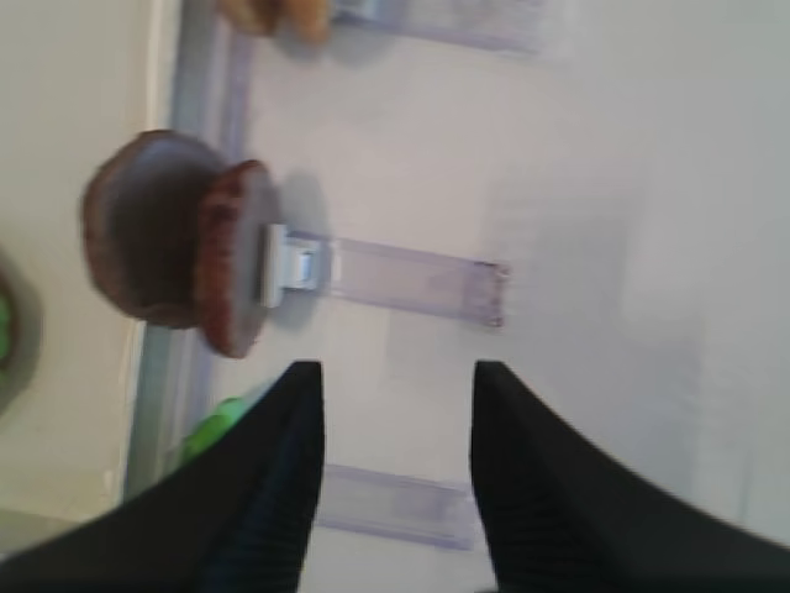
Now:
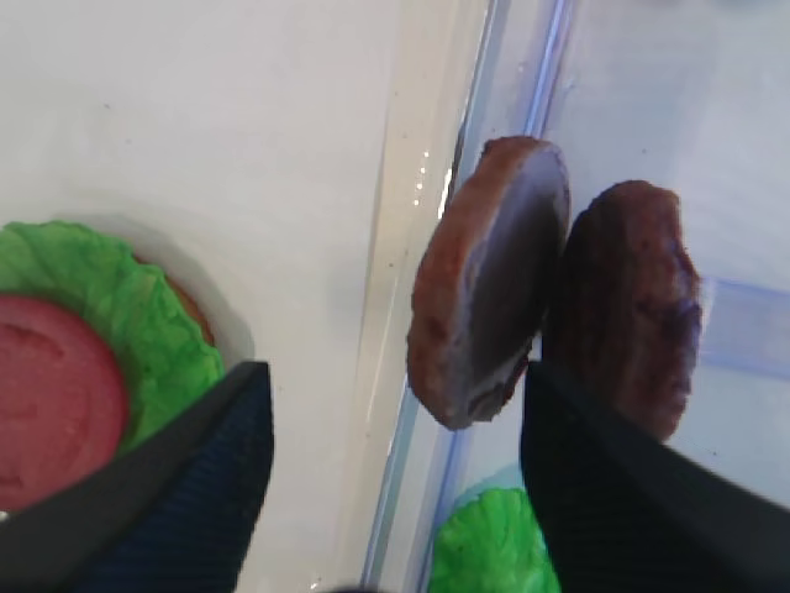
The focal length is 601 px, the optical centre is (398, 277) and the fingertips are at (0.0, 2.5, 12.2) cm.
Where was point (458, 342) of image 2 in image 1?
[103, 243]
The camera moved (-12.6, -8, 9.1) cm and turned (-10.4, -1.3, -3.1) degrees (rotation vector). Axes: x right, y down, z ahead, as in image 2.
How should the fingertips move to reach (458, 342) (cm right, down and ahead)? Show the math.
In image 1: (103, 243)
Lens distortion: small
Corrected for the turn = (103, 243) rotated by (10.4, 1.3, 3.1) degrees = (117, 116)
Shift in x = 117 - 458 = -341 px
Pixels from centre = 117 - 398 = -281 px
Depth = (focal length × move right - pixels from centre × move ahead) / shift = (601 × (-12.6) - (-281) × 9.1) / (-341) = (-7572.6 - (-2557.1)) / (-341) = -5015.5 / (-341) = 14.7 cm
Right of the camera = (x - centre x) × depth / focal length = (458 - 398) × 14.7 / 601 = 1.5 cm
Down from the camera = (y - centre y) × depth / focal length = (342 - 277) × 14.7 / 601 = 1.6 cm
Offset = (right, down, depth) - fingertips = (1.5, 1.6, 14.7) - (0.0, 2.5, 12.2) = (1.5, -0.9, 2.5) cm
Between the fingers? no
